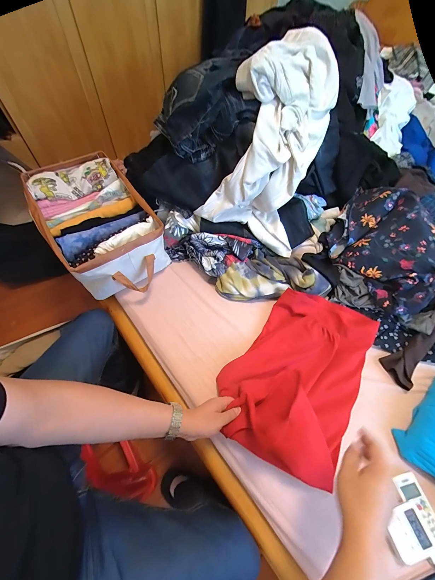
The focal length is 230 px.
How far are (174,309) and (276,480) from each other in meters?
0.489

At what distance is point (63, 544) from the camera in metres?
0.295

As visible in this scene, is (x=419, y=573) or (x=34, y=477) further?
(x=419, y=573)

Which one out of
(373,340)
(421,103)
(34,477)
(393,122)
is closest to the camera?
(34,477)

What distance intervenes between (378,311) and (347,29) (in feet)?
2.568

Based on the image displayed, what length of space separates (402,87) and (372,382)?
1304 millimetres

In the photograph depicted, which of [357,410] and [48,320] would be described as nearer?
[357,410]

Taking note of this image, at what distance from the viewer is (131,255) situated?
63.3 centimetres

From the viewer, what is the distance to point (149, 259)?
2.183 feet

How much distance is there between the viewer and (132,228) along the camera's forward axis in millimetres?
648

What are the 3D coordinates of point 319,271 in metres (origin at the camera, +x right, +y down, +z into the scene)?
(0.326, -0.060, 0.720)

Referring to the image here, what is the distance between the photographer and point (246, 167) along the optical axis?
0.635 metres

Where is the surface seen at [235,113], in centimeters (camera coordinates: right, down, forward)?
(4.5, -45.9, 58.8)

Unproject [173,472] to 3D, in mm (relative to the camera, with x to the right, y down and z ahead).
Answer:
(-165, 679, 841)

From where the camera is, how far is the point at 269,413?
0.443 metres

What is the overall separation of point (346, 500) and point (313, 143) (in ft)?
2.675

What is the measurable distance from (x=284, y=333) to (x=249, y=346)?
0.362 feet

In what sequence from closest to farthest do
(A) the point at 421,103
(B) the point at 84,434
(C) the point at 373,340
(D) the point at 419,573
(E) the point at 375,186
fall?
(B) the point at 84,434 → (D) the point at 419,573 → (C) the point at 373,340 → (E) the point at 375,186 → (A) the point at 421,103

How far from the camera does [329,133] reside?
2.313ft

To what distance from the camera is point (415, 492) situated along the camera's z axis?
18.86 inches

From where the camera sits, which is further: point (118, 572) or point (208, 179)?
point (208, 179)

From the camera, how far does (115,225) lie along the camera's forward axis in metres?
0.720

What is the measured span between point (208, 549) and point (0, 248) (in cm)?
154.2
